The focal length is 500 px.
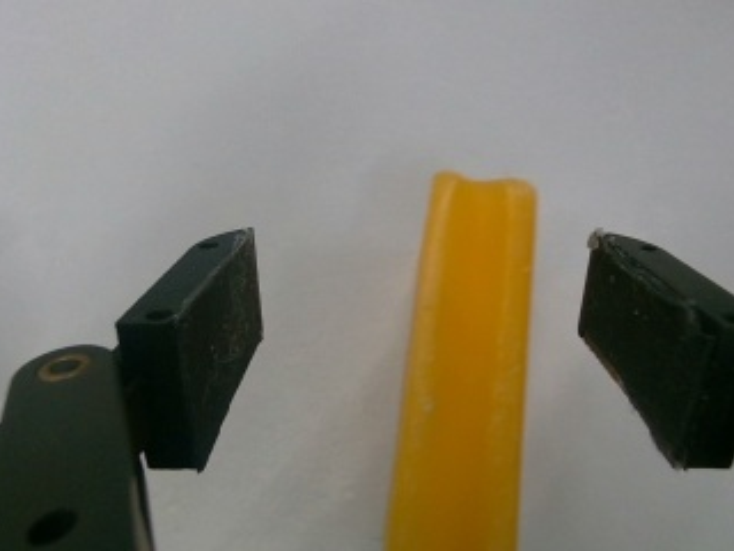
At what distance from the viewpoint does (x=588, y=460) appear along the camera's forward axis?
0.573ft

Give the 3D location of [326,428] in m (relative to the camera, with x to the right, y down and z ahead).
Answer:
(-0.014, 0.056, 0.184)

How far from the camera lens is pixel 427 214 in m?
0.189

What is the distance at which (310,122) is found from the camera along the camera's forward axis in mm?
219

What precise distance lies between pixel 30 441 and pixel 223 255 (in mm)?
43

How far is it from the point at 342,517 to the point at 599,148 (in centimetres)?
18.0

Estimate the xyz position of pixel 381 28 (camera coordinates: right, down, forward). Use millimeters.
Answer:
(7, -114, 230)

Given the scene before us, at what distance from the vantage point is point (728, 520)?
167mm

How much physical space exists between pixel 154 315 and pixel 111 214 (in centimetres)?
15.9

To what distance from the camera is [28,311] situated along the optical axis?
20.3cm

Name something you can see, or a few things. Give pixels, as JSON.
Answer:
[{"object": "yellow block", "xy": [466, 368]}]

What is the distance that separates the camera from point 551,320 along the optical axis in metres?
0.190

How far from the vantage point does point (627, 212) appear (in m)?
0.200

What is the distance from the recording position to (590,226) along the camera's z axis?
0.653 feet

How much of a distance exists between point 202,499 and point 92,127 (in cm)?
16.5

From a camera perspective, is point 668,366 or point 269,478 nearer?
point 668,366

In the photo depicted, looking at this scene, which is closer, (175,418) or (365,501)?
(175,418)

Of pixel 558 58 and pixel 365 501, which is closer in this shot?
pixel 365 501
